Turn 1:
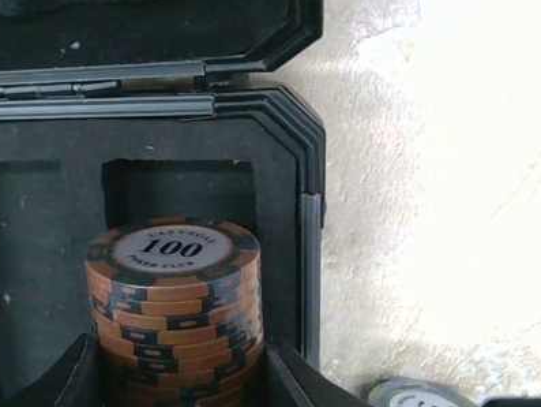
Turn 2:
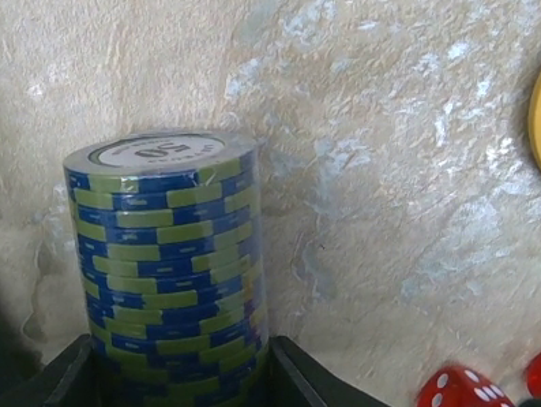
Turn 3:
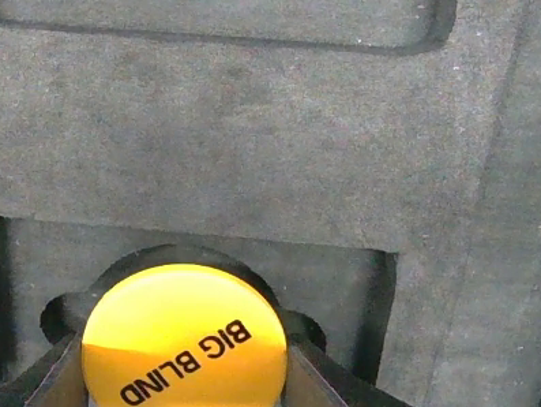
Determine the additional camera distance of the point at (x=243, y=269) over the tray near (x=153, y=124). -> The point at (x=243, y=269) is more remote from the camera than the tray near (x=153, y=124) by 2.2 cm.
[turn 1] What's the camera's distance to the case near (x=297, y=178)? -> From where the picture was taken, the case near (x=297, y=178) is about 15.2 cm away.
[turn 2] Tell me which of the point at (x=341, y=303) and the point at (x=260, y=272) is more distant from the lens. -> Comparing the point at (x=260, y=272) and the point at (x=341, y=303), the more distant object is the point at (x=341, y=303).
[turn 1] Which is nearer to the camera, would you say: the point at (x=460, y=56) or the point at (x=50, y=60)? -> Between the point at (x=460, y=56) and the point at (x=50, y=60), the lens is nearest to the point at (x=50, y=60).
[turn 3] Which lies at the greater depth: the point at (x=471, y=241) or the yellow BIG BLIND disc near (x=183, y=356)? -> Between the point at (x=471, y=241) and the yellow BIG BLIND disc near (x=183, y=356), the more distant from the lens is the point at (x=471, y=241).
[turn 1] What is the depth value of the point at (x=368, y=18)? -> The point at (x=368, y=18) is at a depth of 19.0 cm.
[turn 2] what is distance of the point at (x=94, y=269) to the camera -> Relative to the camera, the point at (x=94, y=269) sits at a depth of 11.6 cm.
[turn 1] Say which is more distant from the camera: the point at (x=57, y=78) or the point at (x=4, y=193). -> Between the point at (x=57, y=78) and the point at (x=4, y=193), the more distant from the lens is the point at (x=4, y=193).
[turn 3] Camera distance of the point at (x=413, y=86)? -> The camera sees the point at (x=413, y=86) at a depth of 11.5 cm.
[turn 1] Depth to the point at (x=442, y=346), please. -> The camera is separated from the point at (x=442, y=346) by 22.0 cm.
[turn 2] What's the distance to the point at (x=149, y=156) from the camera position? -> The distance between the camera and the point at (x=149, y=156) comes out to 11.8 cm.
